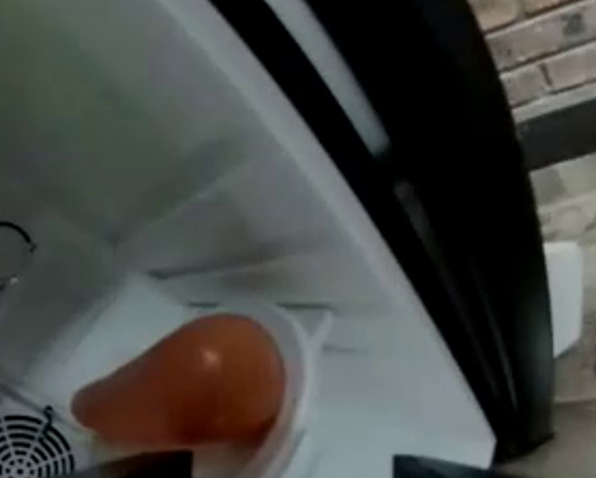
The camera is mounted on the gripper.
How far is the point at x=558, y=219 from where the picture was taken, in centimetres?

38.5 centimetres

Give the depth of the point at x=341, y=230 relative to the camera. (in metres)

0.107 metres

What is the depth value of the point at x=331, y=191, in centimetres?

10.1 centimetres

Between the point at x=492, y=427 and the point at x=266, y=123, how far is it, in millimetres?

265 millimetres

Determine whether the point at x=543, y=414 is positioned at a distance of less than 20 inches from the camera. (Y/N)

Y

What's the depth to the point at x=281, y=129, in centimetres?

8.9 centimetres

